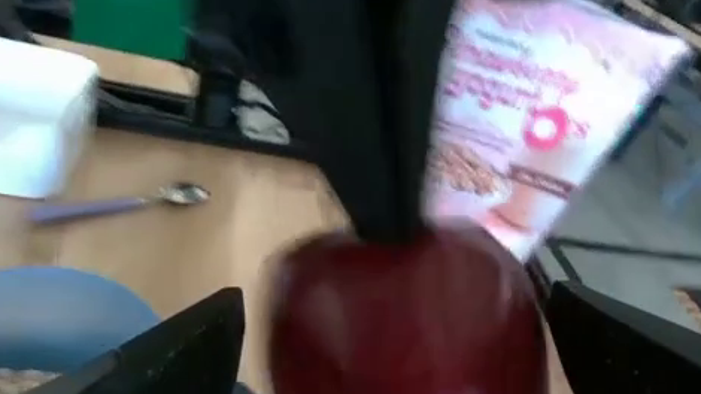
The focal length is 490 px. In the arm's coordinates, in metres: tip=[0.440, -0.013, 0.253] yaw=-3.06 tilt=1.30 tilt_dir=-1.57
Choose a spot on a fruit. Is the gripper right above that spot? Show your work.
Fruit: at (410, 354)
Spot straight below the gripper: (387, 315)
Offset right in the image ~ -0.001 m
Offset up in the image ~ -0.019 m
Image right, in the arm's axes = (cos(yaw), sin(yaw)) = (cos(-3.06), sin(-3.06)) = (-0.997, -0.082)
Image up, in the arm's axes = (-sin(yaw), cos(yaw)) = (0.082, -0.997)
Move = offset right * image right + offset up * image up = -0.001 * (-0.997, -0.082) + (-0.019) * (0.082, -0.997) = (-0.001, 0.019) m
Target = tip + move = (0.440, -0.013) + (-0.001, 0.019) = (0.439, 0.006) m
Length of the move = sqrt((-0.001)**2 + 0.019**2) = 0.019 m
Lined up (within 0.02 m)? 0.019 < 0.02, so yes
